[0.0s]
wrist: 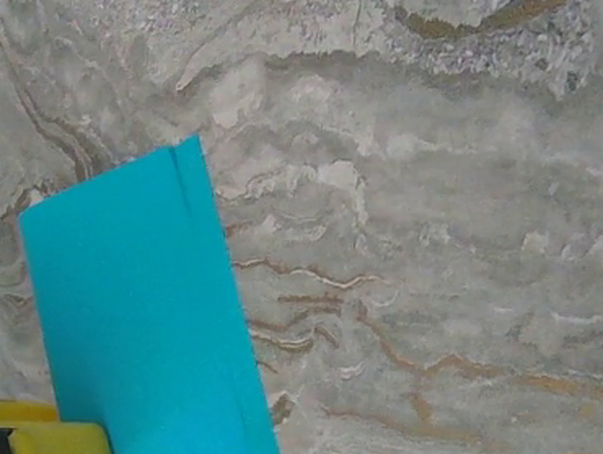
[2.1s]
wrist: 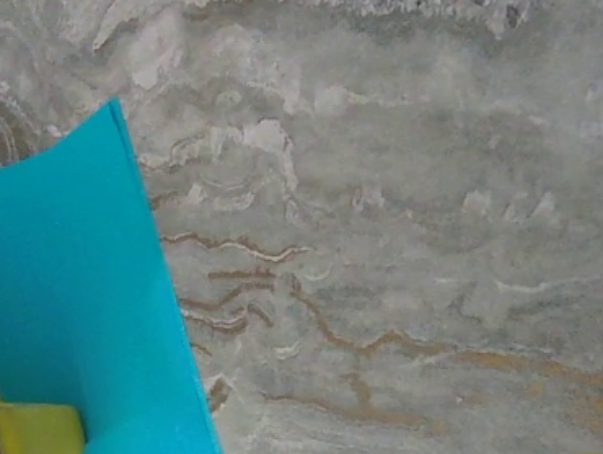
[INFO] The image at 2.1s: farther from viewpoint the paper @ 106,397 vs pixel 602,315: paper @ 106,397
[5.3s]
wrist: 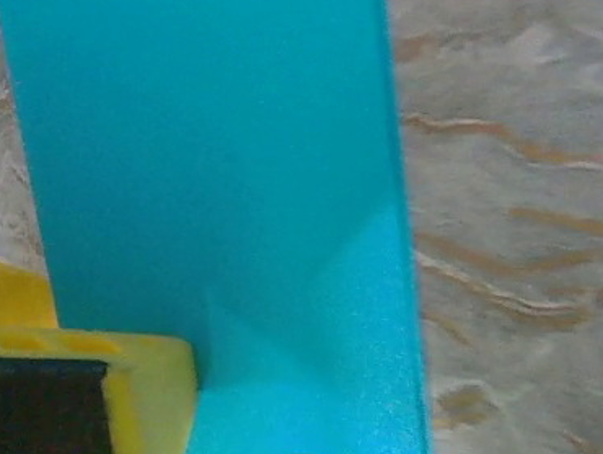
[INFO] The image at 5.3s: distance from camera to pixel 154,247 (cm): 13.3
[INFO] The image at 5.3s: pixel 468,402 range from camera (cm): 9.5
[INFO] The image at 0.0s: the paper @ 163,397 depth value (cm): 20.5
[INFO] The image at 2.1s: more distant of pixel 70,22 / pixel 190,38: pixel 70,22
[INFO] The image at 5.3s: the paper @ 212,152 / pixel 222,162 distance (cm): 0.3
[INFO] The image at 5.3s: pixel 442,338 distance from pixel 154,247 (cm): 6.6
